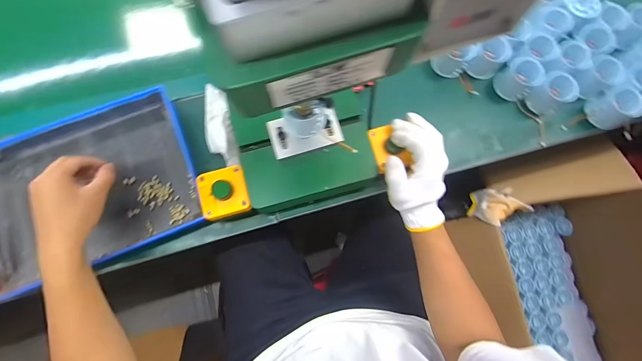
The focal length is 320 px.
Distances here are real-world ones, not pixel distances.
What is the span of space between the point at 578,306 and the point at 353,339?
41.07 inches

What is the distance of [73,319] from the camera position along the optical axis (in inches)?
15.30

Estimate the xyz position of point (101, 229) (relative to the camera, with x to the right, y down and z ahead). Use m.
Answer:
(-0.341, 0.076, 0.492)

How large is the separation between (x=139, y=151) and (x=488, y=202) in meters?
0.812

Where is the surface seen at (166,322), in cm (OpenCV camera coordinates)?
(-55.3, 50.9, 113.6)

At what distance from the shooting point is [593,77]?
0.535 m

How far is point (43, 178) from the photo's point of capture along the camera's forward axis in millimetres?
395

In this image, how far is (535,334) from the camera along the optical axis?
1040 millimetres

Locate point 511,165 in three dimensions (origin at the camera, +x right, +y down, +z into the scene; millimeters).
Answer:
(833, -65, 1382)

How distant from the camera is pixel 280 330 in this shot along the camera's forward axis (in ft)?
1.916

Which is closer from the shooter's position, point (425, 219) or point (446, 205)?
point (425, 219)

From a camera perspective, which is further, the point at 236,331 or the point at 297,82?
the point at 236,331

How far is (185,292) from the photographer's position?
46.04 inches

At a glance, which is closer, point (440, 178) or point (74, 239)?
point (74, 239)

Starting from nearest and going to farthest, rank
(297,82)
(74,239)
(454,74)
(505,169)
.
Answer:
(297,82) → (74,239) → (454,74) → (505,169)

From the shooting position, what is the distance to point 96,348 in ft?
1.310

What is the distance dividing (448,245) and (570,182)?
38.74 inches

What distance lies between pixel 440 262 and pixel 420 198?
11.8 centimetres

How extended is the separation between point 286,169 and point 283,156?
0.144ft

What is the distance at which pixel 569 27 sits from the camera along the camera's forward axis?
0.558 metres

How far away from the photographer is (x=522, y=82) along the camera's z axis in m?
0.533

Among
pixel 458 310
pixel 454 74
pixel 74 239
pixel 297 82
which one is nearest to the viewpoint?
pixel 297 82

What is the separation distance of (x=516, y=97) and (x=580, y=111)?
122mm
